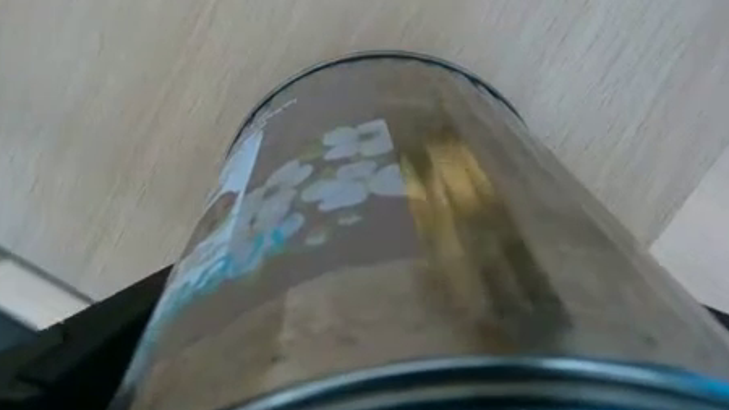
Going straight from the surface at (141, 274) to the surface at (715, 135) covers 15.8 cm.
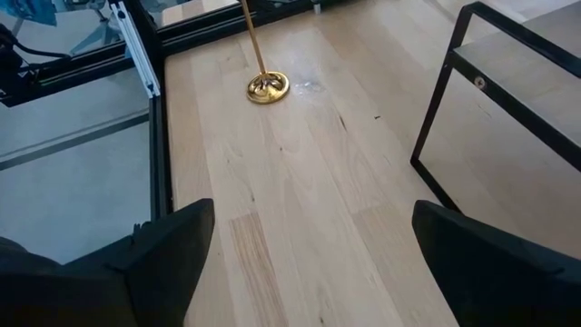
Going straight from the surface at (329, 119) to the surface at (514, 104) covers 22.7 cm.
